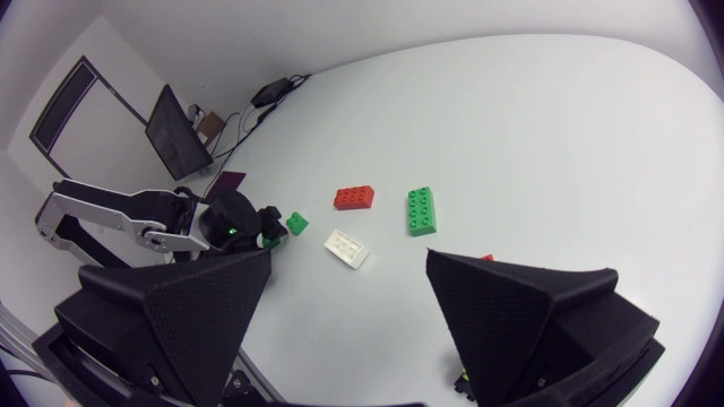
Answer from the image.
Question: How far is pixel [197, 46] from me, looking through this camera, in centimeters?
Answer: 118.8

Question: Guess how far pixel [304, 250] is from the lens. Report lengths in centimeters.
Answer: 42.7

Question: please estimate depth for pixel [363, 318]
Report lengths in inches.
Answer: 11.7

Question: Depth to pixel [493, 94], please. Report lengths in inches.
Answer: 15.6

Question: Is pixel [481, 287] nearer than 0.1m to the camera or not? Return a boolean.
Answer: true

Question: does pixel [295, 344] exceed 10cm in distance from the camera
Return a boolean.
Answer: true

